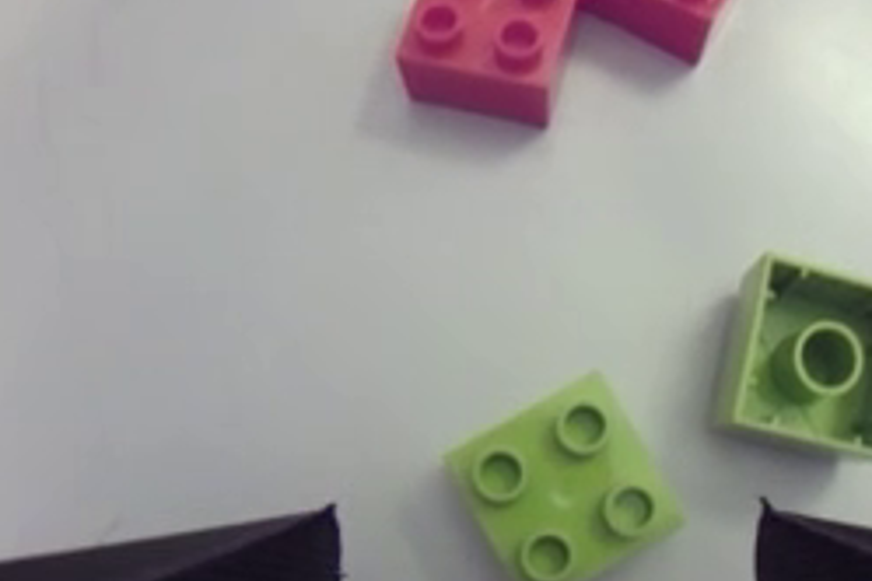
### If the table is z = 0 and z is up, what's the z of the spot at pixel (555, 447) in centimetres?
The spot at pixel (555, 447) is 1.9 centimetres above the table.

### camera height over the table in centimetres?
The camera is 15.5 centimetres above the table.

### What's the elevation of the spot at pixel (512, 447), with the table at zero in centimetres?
Relative to the table, the height of the spot at pixel (512, 447) is 2.1 centimetres.

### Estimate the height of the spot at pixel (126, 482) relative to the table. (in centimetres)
The spot at pixel (126, 482) is 0.0 centimetres above the table.

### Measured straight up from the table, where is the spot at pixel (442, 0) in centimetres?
Measured up from the table, the spot at pixel (442, 0) is at 2.2 centimetres.

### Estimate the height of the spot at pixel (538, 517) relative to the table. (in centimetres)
Relative to the table, the height of the spot at pixel (538, 517) is 1.9 centimetres.

